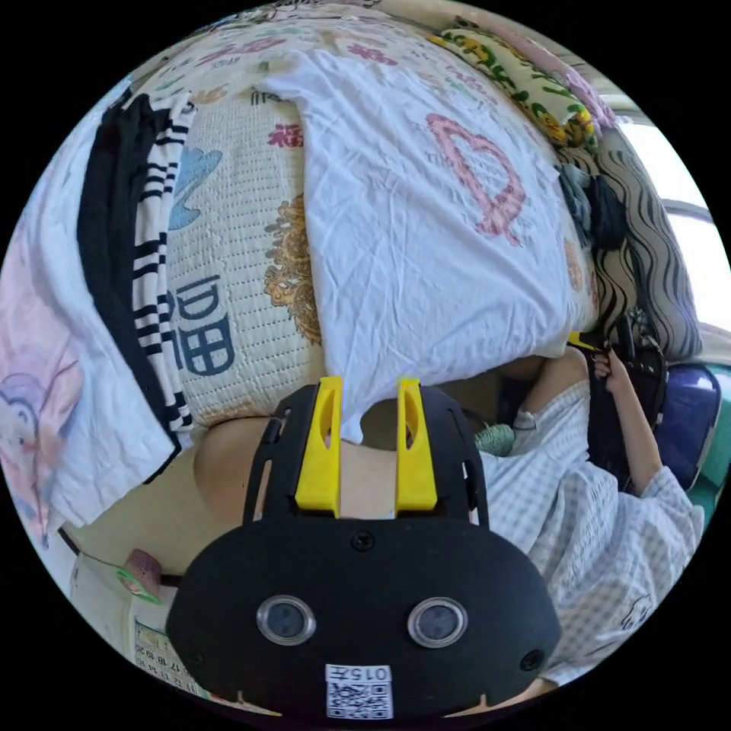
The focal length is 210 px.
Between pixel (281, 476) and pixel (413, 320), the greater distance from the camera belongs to pixel (413, 320).
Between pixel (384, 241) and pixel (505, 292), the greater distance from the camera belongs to pixel (505, 292).
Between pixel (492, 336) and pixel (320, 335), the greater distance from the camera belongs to pixel (492, 336).
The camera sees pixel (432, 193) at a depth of 8.6 inches.
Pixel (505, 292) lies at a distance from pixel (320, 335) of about 11.6 inches.
